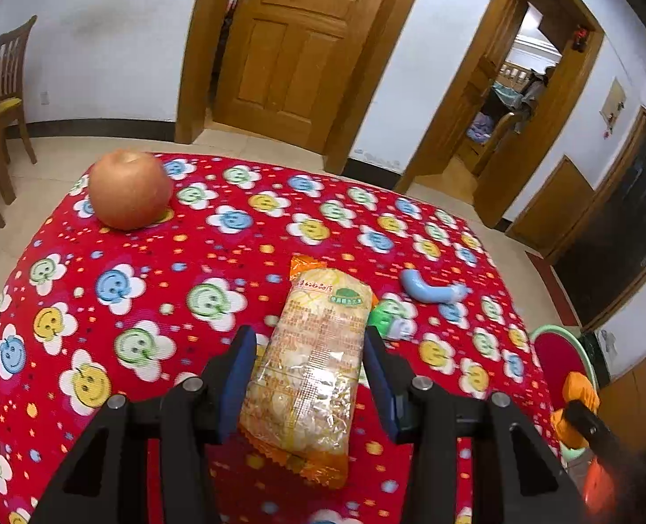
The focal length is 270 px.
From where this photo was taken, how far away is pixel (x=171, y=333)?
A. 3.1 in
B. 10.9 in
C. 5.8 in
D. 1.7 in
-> C.
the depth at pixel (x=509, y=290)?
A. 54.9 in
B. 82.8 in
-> A.
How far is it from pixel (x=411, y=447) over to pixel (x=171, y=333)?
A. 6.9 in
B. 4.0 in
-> A.
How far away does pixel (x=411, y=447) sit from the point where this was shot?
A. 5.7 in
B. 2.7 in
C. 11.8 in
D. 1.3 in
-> A.
